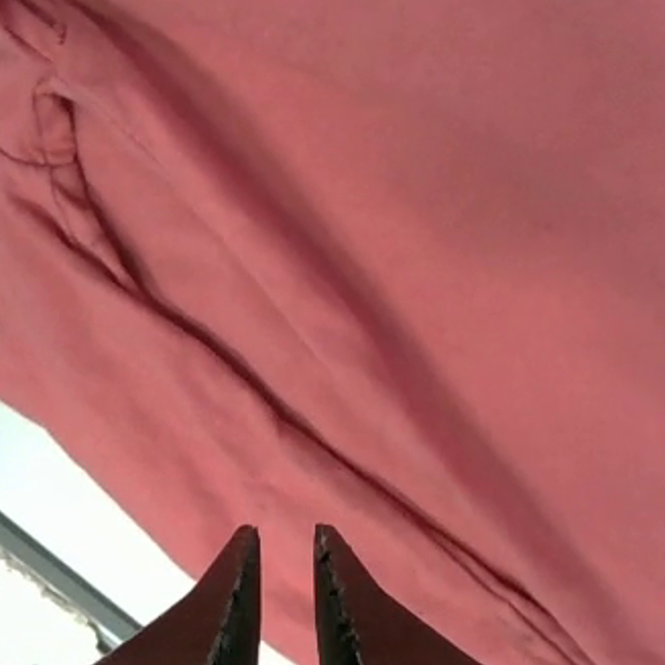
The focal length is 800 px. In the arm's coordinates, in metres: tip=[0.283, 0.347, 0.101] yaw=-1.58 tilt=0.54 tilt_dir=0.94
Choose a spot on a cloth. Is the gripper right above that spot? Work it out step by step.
Cloth: pixel (436, 240)
Going straight down, the gripper lands at: (436, 332)
Gap right in the picture ~ -0.002 m
Gap up in the picture ~ 0.025 m
Picture right, in the arm's axes = (cos(yaw), sin(yaw)) = (cos(-1.58), sin(-1.58)) = (-0.009, -1.000)
Picture up, in the arm's axes = (-sin(yaw), cos(yaw)) = (1.000, -0.009)
Move = gap right * picture right + gap up * picture up = -0.002 * (-0.009, -1.000) + 0.025 * (1.000, -0.009) = (0.025, 0.002) m
Goal = tip + move = (0.283, 0.347) + (0.025, 0.002) = (0.308, 0.349) m
Distance to move = sqrt(0.025**2 + 0.002**2) = 0.025 m
Lined up (within 0.02 m)? 0.025 >= 0.02, so no
